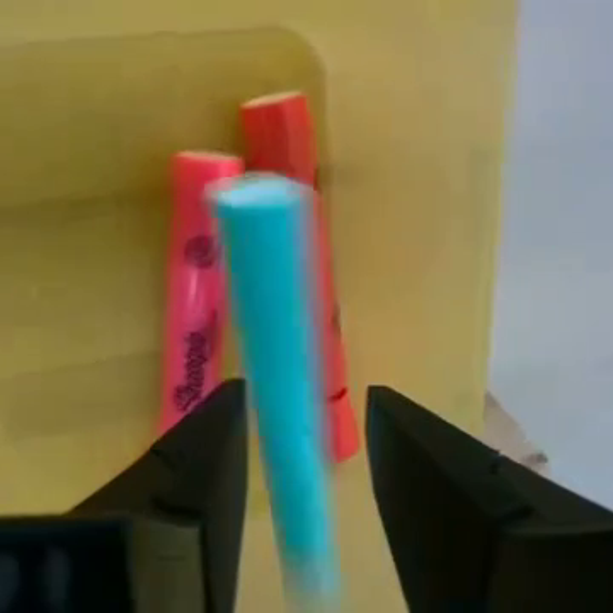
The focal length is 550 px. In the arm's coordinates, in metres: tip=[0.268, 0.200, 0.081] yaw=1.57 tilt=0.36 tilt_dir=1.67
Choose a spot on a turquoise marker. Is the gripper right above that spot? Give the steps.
Turquoise marker: at (273, 324)
Going straight down, the gripper lands at: (266, 357)
Error right in the image ≈ 0.002 m
Error up in the image ≈ 0.009 m
Image right, in the arm's axes = (cos(yaw), sin(yaw)) = (cos(1.57), sin(1.57)) = (0.001, 1.000)
Image up, in the arm's axes = (-sin(yaw), cos(yaw)) = (-1.000, 0.001)
Move = error right × image right + error up × image up = 0.002 × (0.001, 1.000) + 0.009 × (-1.000, 0.001) = (-0.009, 0.002) m
Goal = tip + move = (0.268, 0.200) + (-0.009, 0.002) = (0.259, 0.202) m
Distance to move = √((-0.009)² + 0.002²) = 0.009 m
Lined up (within 0.02 m)? 0.009 < 0.02, so yes
